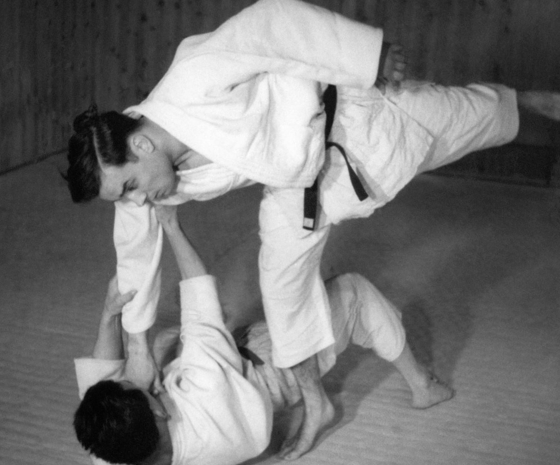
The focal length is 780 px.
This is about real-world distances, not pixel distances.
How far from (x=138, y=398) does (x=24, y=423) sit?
587mm

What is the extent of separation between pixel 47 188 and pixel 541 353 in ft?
9.29

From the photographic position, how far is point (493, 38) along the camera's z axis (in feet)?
15.5

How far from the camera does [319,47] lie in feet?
5.54

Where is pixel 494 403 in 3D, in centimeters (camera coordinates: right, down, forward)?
(60, 48, 219)

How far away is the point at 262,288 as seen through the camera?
1948 millimetres

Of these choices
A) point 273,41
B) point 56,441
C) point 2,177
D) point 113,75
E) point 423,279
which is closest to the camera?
point 273,41

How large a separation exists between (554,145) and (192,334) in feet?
11.6

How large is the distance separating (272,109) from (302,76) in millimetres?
98

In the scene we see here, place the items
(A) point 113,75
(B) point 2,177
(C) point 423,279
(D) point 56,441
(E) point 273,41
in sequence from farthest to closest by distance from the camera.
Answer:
(A) point 113,75, (B) point 2,177, (C) point 423,279, (D) point 56,441, (E) point 273,41

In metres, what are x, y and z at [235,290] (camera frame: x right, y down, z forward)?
(-0.17, 0.22, 2.91)

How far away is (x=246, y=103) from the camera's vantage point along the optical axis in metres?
1.67

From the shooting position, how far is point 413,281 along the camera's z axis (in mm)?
3025

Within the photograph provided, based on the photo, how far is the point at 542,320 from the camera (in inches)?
106

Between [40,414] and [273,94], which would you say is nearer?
[273,94]

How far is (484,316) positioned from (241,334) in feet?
3.21

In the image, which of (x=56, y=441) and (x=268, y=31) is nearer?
(x=268, y=31)

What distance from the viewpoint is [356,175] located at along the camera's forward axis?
188cm

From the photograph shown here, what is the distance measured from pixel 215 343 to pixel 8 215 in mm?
2275

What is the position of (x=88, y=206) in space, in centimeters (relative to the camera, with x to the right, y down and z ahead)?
(-97, -13, 395)

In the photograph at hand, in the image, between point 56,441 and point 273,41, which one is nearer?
point 273,41

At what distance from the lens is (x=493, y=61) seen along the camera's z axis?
4.75 meters

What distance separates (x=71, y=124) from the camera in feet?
17.1
